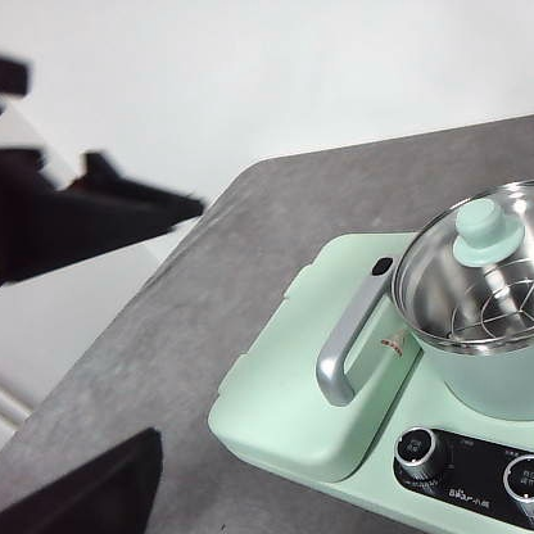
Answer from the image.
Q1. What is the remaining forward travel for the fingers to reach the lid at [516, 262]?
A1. About 27.3 cm, forward only.

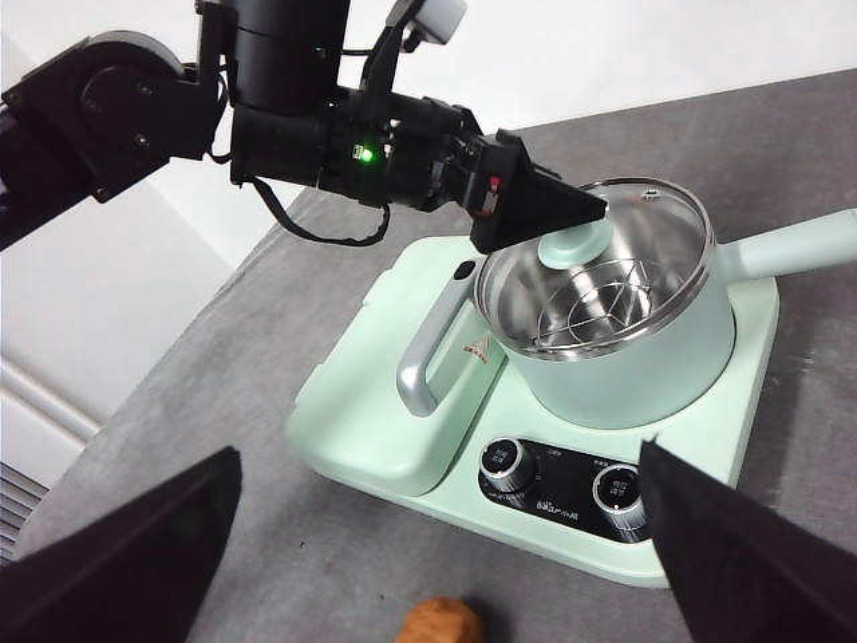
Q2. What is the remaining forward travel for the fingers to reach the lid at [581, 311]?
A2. About 26.2 cm, forward only.

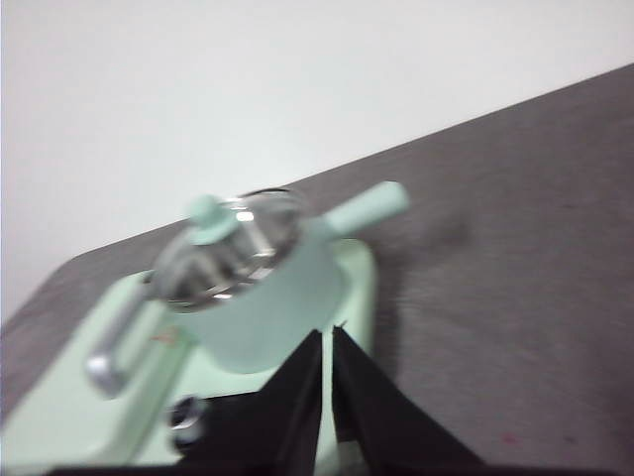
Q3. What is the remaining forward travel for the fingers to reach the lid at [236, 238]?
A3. About 25.6 cm, forward only.

